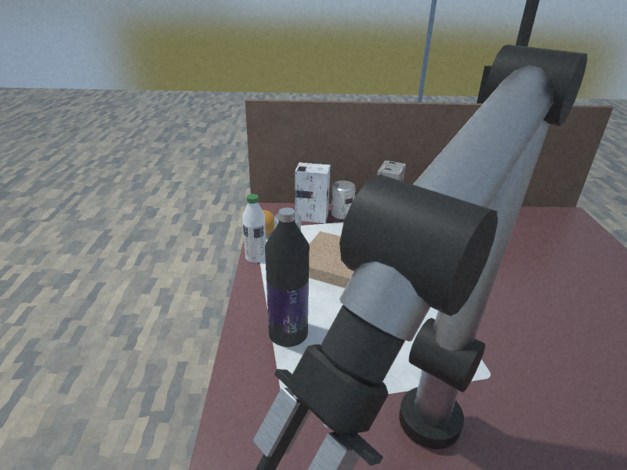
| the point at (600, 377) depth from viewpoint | 901 mm. |
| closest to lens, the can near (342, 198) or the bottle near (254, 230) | The bottle. |
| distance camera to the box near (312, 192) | 1357 mm. |
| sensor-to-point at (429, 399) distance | 733 mm. |
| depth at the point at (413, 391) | 821 mm. |
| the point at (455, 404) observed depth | 797 mm. |
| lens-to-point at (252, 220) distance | 1148 mm. |
